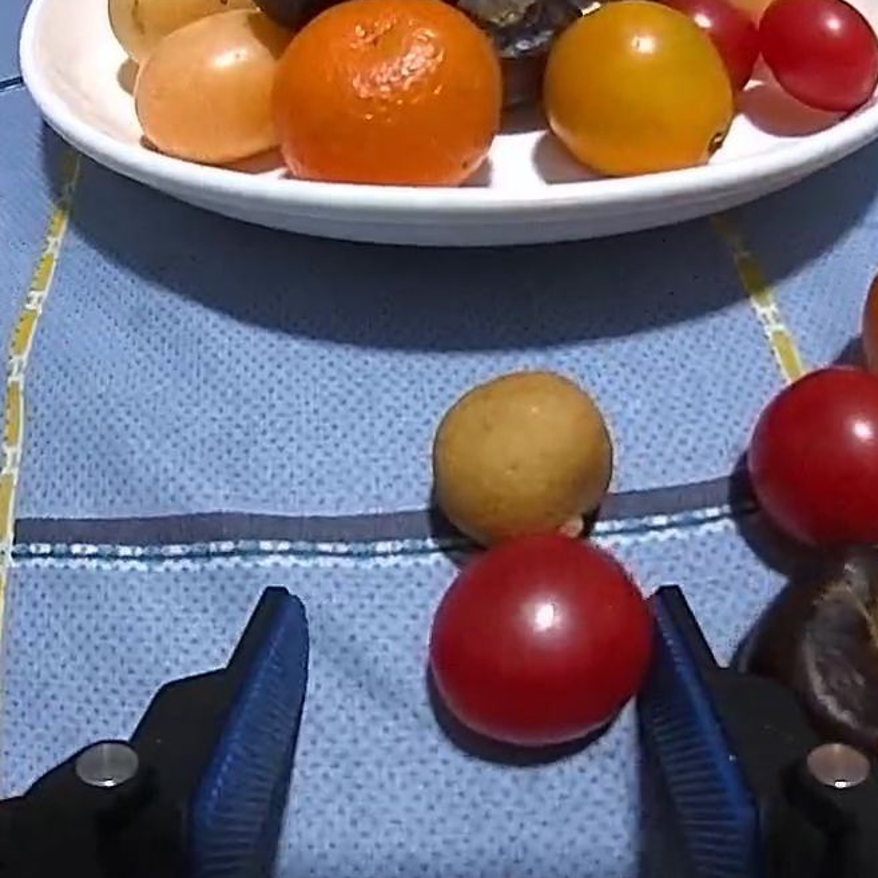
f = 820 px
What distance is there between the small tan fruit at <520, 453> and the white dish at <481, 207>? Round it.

4 centimetres

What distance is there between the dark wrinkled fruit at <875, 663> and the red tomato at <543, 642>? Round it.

5 centimetres

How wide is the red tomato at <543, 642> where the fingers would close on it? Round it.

3 centimetres

